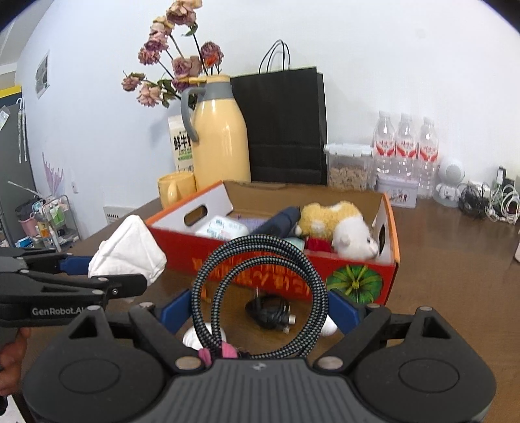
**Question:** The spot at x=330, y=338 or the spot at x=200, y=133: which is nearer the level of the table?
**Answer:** The spot at x=330, y=338.

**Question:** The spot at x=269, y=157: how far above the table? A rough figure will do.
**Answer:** 0.09 meters.

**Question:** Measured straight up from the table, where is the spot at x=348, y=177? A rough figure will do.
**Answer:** 0.06 meters.

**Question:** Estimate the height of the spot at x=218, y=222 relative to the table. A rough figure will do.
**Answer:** 0.06 meters.

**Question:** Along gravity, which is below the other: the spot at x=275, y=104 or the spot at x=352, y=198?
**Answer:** The spot at x=352, y=198.

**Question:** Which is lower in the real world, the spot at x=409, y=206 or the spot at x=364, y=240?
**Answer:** The spot at x=409, y=206.

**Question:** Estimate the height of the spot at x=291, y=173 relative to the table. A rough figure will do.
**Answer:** 0.05 meters.

